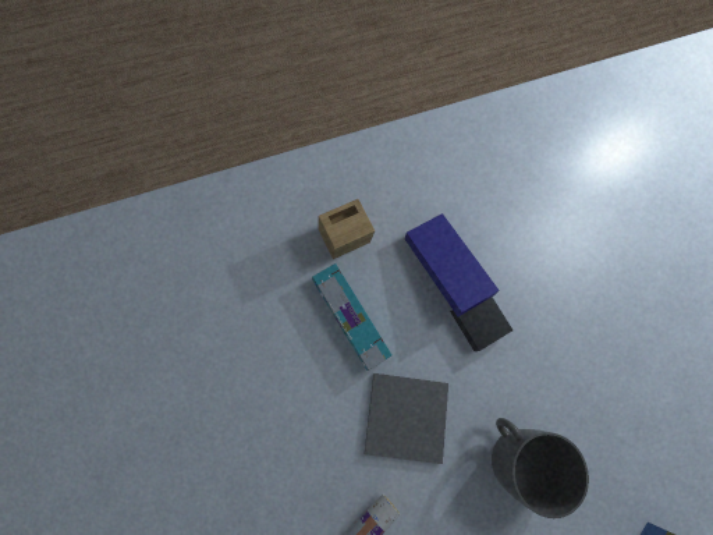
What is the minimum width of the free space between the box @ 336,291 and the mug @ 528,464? Approx. 6.4 in
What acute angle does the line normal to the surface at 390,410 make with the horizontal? Approx. 90 deg
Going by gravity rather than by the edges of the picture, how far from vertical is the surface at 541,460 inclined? Approx. 90 deg
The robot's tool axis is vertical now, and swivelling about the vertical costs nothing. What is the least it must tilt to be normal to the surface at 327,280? Approx. 0 deg
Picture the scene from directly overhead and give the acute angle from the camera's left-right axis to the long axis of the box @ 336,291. Approx. 58 deg
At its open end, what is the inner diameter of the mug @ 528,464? Approx. 3.6 in
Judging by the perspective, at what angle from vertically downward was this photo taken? Approx. 15 deg
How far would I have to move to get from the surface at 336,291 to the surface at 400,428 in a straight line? Approx. 8.2 in
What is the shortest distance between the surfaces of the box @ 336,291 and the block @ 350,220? Approx. 0.4 in
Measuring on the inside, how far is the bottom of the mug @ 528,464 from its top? Approx. 2.8 in
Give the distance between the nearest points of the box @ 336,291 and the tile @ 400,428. Approx. 0.3 in
